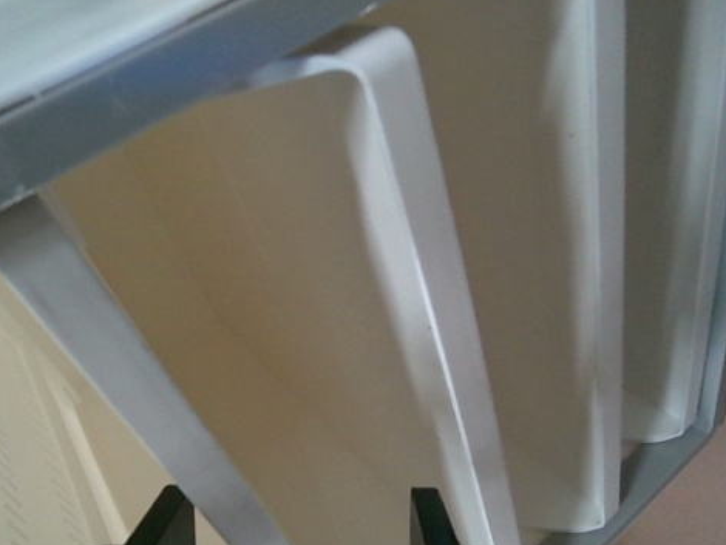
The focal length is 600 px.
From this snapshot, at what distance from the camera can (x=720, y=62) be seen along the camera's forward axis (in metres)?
0.200

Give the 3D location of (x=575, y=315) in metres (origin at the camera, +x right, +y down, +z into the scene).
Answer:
(0.074, 0.015, 0.212)

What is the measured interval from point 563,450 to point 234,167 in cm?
18.8

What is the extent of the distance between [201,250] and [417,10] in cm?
23.5

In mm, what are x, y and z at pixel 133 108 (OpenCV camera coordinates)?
(-33, -23, 86)

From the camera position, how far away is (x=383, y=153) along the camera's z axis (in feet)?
0.378

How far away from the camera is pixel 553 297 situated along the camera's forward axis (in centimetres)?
21.5

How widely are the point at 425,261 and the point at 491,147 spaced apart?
80mm

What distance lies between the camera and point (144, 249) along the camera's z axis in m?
0.418

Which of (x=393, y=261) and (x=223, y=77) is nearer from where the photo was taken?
(x=223, y=77)

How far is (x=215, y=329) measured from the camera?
0.455 meters

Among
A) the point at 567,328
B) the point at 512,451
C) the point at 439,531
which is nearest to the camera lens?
the point at 439,531

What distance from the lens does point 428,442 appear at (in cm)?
20.3

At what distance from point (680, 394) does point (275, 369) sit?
235 mm

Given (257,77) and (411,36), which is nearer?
(257,77)

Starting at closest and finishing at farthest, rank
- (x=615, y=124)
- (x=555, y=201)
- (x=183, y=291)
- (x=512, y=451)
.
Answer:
(x=615, y=124), (x=555, y=201), (x=512, y=451), (x=183, y=291)

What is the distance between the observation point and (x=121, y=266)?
41.2 centimetres

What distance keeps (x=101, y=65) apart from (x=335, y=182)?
0.227ft

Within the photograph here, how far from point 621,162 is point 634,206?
7.3cm

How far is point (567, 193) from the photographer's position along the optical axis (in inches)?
7.22

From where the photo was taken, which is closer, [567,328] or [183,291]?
[567,328]

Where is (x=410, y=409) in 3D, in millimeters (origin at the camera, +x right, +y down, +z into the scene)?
(16, 46, 199)

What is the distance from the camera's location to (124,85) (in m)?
0.084
